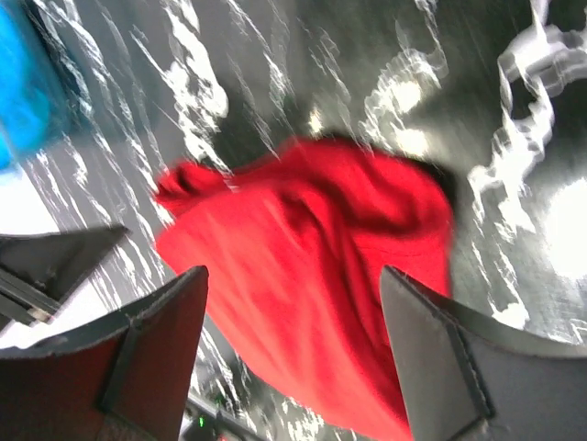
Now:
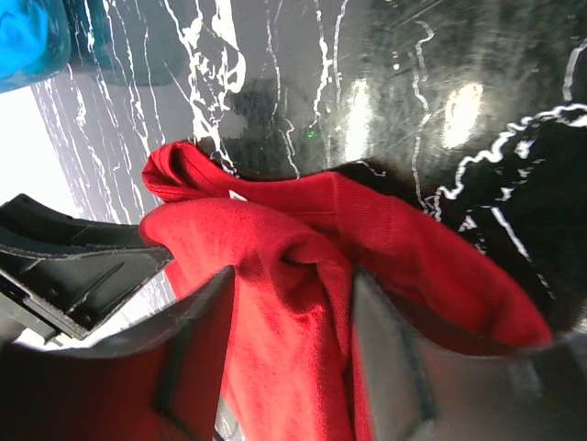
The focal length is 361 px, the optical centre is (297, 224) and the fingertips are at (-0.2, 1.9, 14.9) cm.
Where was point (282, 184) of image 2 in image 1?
[267, 166]
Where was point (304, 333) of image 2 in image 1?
[308, 258]
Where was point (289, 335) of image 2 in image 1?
[297, 265]
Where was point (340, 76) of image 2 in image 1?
[292, 84]
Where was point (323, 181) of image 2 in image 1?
[295, 153]
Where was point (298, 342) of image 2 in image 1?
[305, 267]
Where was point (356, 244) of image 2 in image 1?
[325, 182]
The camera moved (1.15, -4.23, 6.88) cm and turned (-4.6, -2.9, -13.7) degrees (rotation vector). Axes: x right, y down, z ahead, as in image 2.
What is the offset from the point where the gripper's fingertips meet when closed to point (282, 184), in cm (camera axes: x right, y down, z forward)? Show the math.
Same point in image 1: (267, 166)
Lens distortion: small
Without the rotation = (267, 166) rotated by (4.6, 2.9, 13.7) degrees = (303, 133)
Shift in y = 133 - 184 = -51 px
Pixels from centre = 133 - 224 = -91 px
Depth = (focal length * move down - pixels from centre * move ahead) / shift = (361 * (-4.23) - (-91) * 6.88) / (-51) = (-1527.03 - (-626.08)) / (-51) = -900.95 / (-51) = 17.7 cm
Right of the camera = (x - centre x) * depth / focal length = (282 - 297) * 17.7 / 361 = -0.7 cm
Down from the camera = (y - centre y) * depth / focal length = (184 - 224) * 17.7 / 361 = -2.0 cm
From the fingertips = (right, down, depth) - fingertips = (-0.7, -2.0, 17.7) - (-0.2, 1.9, 14.9) = (-0.5, -3.9, 2.8) cm
Would closing now pinch that exact spot? no
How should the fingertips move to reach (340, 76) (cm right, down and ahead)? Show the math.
Same point in image 1: (292, 84)
Lens distortion: small, but there's too little parallax to triangulate reliably
Estimated depth ~ 13.2 cm
Right of the camera = (x - centre x) * depth / focal length = (340 - 297) * 13.2 / 361 = 1.6 cm
Down from the camera = (y - centre y) * depth / focal length = (76 - 224) * 13.2 / 361 = -5.4 cm
From the fingertips = (right, down, depth) - fingertips = (1.6, -5.4, 13.2) - (-0.2, 1.9, 14.9) = (1.8, -7.3, -1.7) cm
Would closing now pinch that exact spot? no
